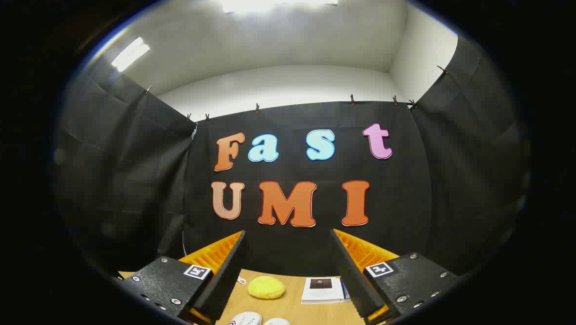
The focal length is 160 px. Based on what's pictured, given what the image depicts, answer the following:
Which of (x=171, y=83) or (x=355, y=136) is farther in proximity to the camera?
(x=171, y=83)

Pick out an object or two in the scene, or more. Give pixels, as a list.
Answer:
- wooden table (304, 314)

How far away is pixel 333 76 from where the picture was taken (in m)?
2.150

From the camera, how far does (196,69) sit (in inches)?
86.21

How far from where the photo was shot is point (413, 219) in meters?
0.717

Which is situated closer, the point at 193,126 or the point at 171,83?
the point at 193,126

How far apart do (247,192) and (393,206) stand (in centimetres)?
96.7

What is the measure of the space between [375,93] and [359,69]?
0.730m

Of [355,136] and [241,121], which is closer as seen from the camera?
[355,136]

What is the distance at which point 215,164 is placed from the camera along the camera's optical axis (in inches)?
50.03

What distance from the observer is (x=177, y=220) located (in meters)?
1.032

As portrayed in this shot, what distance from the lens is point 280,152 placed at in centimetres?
113.6

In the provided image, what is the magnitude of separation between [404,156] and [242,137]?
1.257 meters

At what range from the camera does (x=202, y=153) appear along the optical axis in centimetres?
136.9

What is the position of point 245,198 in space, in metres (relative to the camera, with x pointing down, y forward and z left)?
(0.289, 1.067, 0.296)

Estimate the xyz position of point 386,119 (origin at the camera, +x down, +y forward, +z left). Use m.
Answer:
(-0.373, 1.009, -0.737)

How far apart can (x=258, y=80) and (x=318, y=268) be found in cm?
283.7

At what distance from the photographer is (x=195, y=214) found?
1.113m
